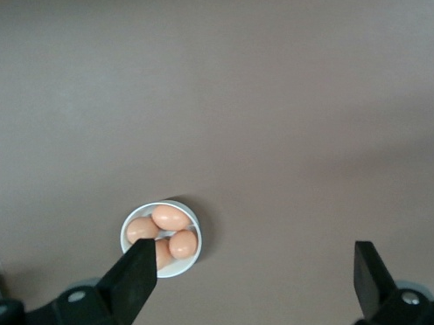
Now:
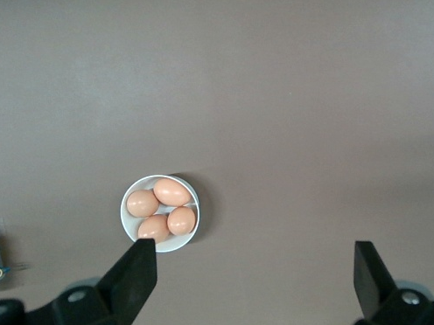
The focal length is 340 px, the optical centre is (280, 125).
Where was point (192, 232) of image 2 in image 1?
[194, 255]
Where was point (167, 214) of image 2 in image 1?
[168, 238]
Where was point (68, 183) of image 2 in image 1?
[64, 215]
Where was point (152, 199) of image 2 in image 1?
[151, 226]
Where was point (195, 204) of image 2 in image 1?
[195, 226]
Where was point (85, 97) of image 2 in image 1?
[72, 128]
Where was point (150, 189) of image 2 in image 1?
[148, 215]
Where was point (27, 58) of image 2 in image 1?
[6, 93]
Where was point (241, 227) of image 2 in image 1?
[242, 243]
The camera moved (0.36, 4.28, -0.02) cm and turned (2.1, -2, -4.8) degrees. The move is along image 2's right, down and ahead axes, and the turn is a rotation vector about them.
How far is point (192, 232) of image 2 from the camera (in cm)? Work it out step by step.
In image 1: (194, 255)
Lens distortion: small
Without the rotation = (194, 255) rotated by (-2.1, 2, 4.8) degrees = (194, 261)
Parallax in y = 261 - 232 = 29 px
Pixels from centre = 261 - 125 = 136 px
Depth = (focal length × move down - pixels from centre × move ahead) / parallax = (340 × 4.28 - 136 × (-0.02)) / 29 = (1455.2 - (-2.72)) / 29 = 1457.92 / 29 = 50.3 cm
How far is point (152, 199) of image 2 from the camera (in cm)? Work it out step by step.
In image 1: (151, 226)
Lens distortion: small
Without the rotation = (151, 226) rotated by (-2.1, 2, 4.8) degrees = (155, 228)
Parallax in y = 228 - 199 = 29 px
Pixels from centre = 228 - 125 = 103 px
Depth = (focal length × move down - pixels from centre × move ahead) / parallax = (340 × 4.28 - 103 × (-0.02)) / 29 = (1455.2 - (-2.06)) / 29 = 1457.26 / 29 = 50.3 cm
